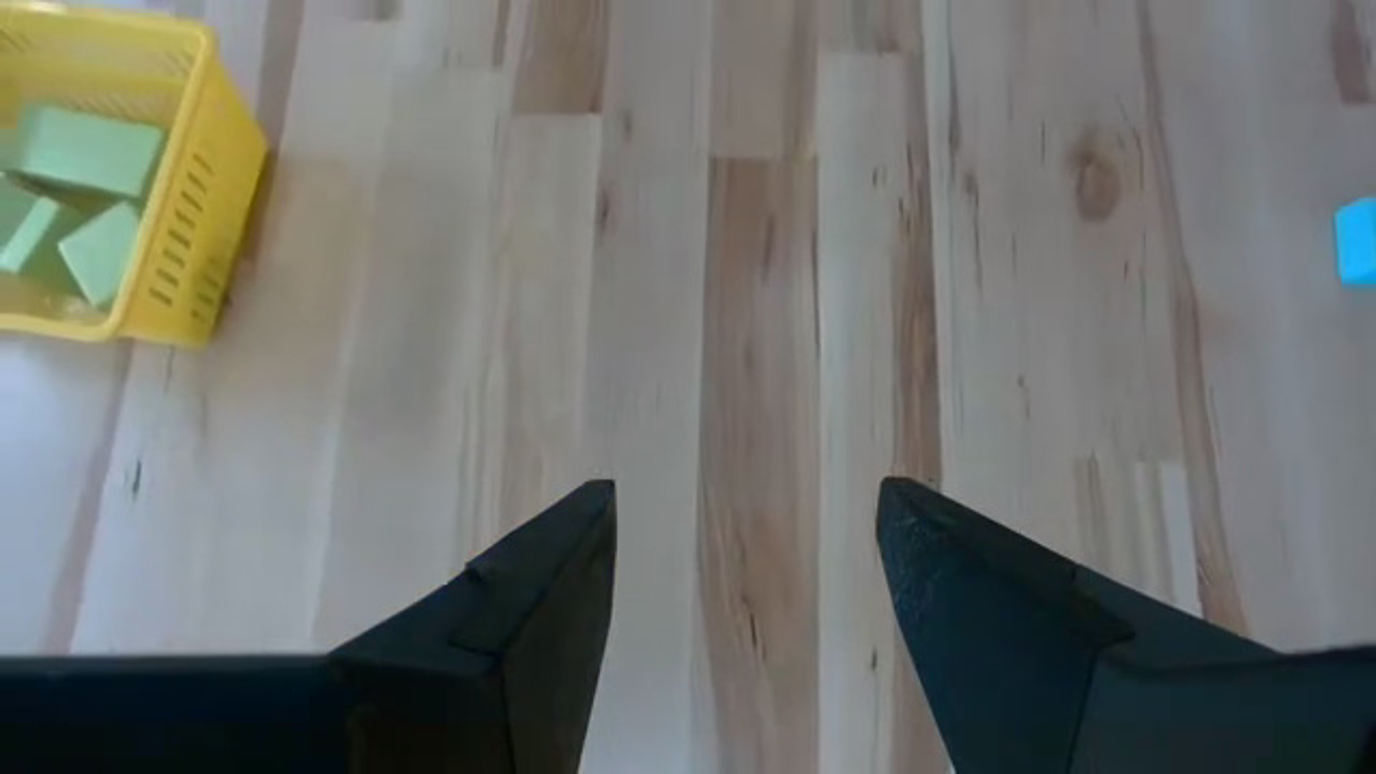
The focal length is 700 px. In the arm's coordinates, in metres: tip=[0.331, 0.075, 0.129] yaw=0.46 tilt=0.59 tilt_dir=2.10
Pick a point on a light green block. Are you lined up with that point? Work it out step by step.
Light green block: at (78, 149)
Going straight down, the gripper lands at: (740, 542)
Gap right in the image: about -0.259 m
Gap up in the image: about 0.149 m
Image right, in the arm's axes = (cos(yaw), sin(yaw)) = (cos(0.46), sin(0.46)) = (0.896, 0.444)
Image up, in the arm's axes = (-sin(yaw), cos(yaw)) = (-0.444, 0.896)
Move = gap right * image right + gap up * image up = -0.259 * (0.896, 0.444) + 0.149 * (-0.444, 0.896) = (-0.298, 0.019) m
Target = tip + move = (0.331, 0.075) + (-0.298, 0.019) = (0.033, 0.094) m
Distance to move = sqrt((-0.298)^2 + 0.019^2) = 0.299 m
Lined up (within 0.02 m)? 0.299 >= 0.02, so no
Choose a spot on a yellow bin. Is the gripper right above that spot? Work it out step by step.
Yellow bin: at (121, 65)
Going straight down, the gripper lands at: (740, 542)
Gap right in the image: about -0.228 m
Gap up in the image: about 0.171 m
Image right, in the arm's axes = (cos(yaw), sin(yaw)) = (cos(0.46), sin(0.46)) = (0.896, 0.444)
Image up, in the arm's axes = (-sin(yaw), cos(yaw)) = (-0.444, 0.896)
Move = gap right * image right + gap up * image up = -0.228 * (0.896, 0.444) + 0.171 * (-0.444, 0.896) = (-0.280, 0.052) m
Target = tip + move = (0.331, 0.075) + (-0.280, 0.052) = (0.051, 0.127) m
Distance to move = sqrt((-0.280)^2 + 0.052^2) = 0.285 m
Lined up (within 0.02 m)? 0.285 >= 0.02, so no
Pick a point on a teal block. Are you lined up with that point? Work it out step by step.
Teal block: at (39, 218)
Going straight down, the gripper lands at: (740, 542)
Gap right in the image: about -0.258 m
Gap up in the image: about 0.115 m
Image right, in the arm's axes = (cos(yaw), sin(yaw)) = (cos(0.46), sin(0.46)) = (0.896, 0.444)
Image up, in the arm's axes = (-sin(yaw), cos(yaw)) = (-0.444, 0.896)
Move = gap right * image right + gap up * image up = -0.258 * (0.896, 0.444) + 0.115 * (-0.444, 0.896) = (-0.282, -0.012) m
Target = tip + move = (0.331, 0.075) + (-0.282, -0.012) = (0.049, 0.063) m
Distance to move = sqrt((-0.282)^2 + (-0.012)^2) = 0.282 m
Lined up (within 0.02 m)? 0.282 >= 0.02, so no
